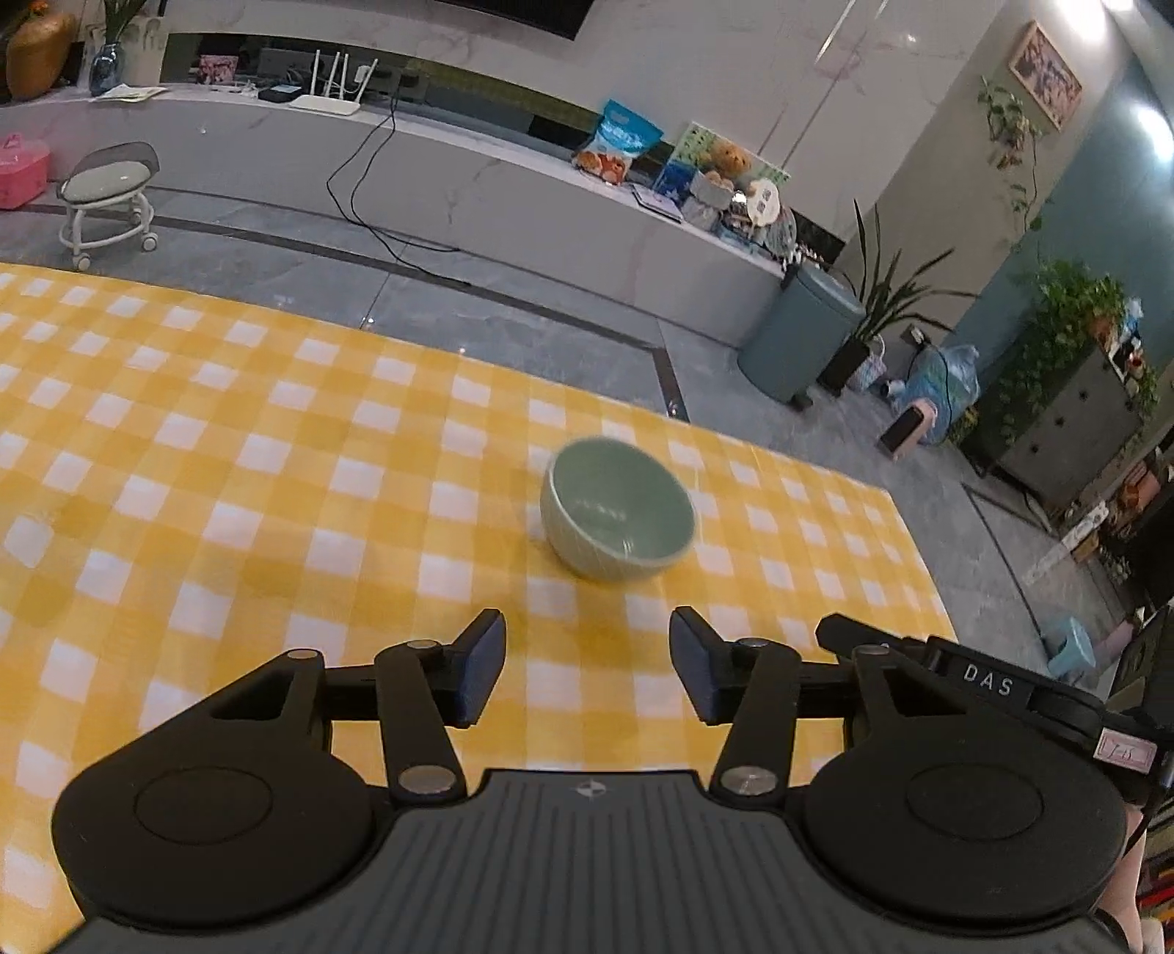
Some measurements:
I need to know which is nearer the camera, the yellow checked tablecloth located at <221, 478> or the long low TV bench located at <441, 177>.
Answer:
the yellow checked tablecloth
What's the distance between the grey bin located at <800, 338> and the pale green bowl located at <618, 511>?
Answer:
129.9 cm
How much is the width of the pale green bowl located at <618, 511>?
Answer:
9.0 cm
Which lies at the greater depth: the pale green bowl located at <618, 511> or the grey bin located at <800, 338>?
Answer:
the grey bin
